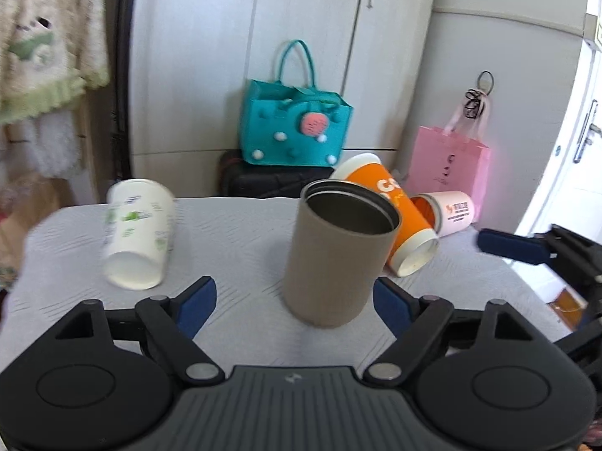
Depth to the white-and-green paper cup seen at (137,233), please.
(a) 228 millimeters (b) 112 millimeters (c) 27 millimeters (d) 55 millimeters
a

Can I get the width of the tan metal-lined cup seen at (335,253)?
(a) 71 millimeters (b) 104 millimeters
a

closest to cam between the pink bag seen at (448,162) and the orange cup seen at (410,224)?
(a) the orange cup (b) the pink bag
a

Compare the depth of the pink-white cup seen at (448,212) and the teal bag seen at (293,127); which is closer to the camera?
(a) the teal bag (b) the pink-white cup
b

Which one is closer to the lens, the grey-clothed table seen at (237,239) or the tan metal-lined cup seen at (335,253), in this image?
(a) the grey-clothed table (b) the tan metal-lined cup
b

